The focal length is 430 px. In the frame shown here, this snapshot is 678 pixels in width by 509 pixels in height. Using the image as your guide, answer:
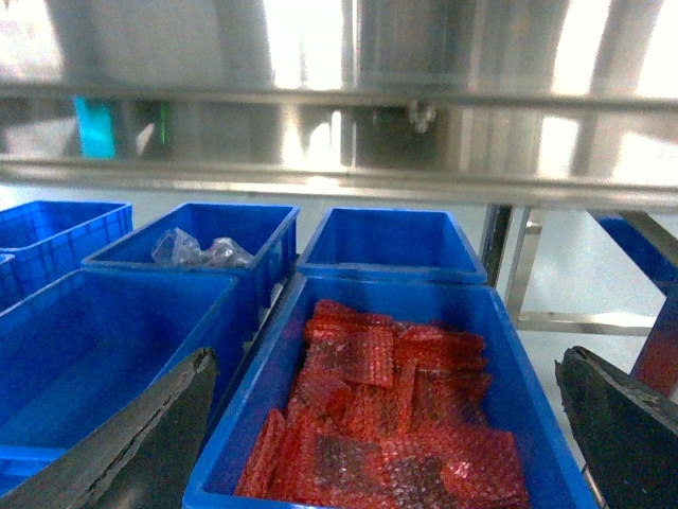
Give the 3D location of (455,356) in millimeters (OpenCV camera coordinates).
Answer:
(174, 150, 681)

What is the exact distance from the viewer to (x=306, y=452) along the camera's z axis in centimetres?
49.8

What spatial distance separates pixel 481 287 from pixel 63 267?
94.9 cm

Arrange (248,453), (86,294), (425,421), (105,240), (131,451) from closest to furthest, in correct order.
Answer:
(131,451), (248,453), (425,421), (86,294), (105,240)

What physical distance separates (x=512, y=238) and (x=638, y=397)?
3.343 feet

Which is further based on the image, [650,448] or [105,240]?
[105,240]

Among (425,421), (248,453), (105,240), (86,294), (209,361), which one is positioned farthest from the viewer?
(105,240)

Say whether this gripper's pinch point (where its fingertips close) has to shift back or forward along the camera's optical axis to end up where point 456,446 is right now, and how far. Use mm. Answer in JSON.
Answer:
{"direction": "forward", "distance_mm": 404}

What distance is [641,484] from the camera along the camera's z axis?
76 millimetres

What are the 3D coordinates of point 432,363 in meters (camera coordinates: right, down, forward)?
(0.136, 0.158, 0.674)

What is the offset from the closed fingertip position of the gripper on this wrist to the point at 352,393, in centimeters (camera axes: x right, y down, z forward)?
(-0.1, 16.1, 49.9)

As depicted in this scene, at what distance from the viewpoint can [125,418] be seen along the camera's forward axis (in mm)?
75

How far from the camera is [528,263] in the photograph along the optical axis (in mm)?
1006

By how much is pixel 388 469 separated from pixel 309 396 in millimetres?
163

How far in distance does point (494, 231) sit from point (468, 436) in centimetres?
60.3

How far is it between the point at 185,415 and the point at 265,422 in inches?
18.74

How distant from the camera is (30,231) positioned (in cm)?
124.5

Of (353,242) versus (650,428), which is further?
(353,242)

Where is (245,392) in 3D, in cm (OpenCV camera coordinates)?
(-11.6, 14.8, 48.5)

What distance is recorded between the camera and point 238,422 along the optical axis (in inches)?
18.05

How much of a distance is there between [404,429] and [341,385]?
104 millimetres

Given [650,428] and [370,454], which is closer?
[650,428]

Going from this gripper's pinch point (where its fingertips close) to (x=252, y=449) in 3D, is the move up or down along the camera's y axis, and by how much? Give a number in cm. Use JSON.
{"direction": "down", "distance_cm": 18.9}

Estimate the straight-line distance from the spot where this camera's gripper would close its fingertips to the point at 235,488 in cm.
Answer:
41.1

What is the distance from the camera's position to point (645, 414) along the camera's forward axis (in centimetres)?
7.5

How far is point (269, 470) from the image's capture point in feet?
1.53

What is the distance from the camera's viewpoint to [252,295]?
84.0 centimetres
